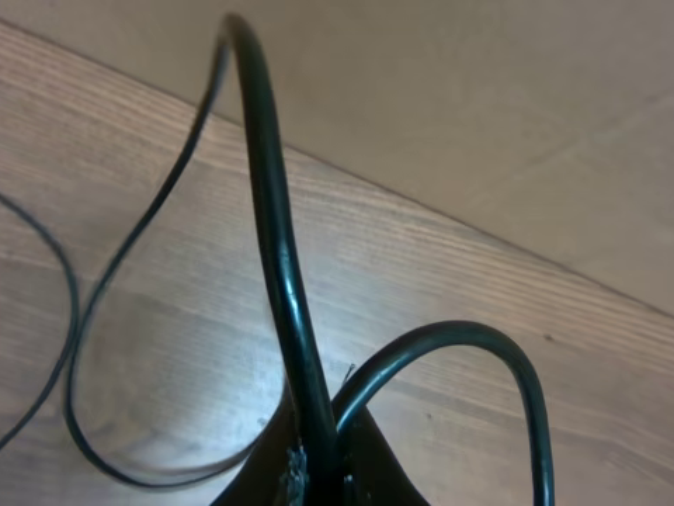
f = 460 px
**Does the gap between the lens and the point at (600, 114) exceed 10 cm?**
yes

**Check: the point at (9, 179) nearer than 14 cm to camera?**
no

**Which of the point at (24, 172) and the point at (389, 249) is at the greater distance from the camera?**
the point at (389, 249)

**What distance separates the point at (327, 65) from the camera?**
around 30.5 cm

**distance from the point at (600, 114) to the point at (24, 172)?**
around 39.9 cm

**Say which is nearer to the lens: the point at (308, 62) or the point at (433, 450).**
the point at (308, 62)

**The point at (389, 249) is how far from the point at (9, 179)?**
around 30.8 cm

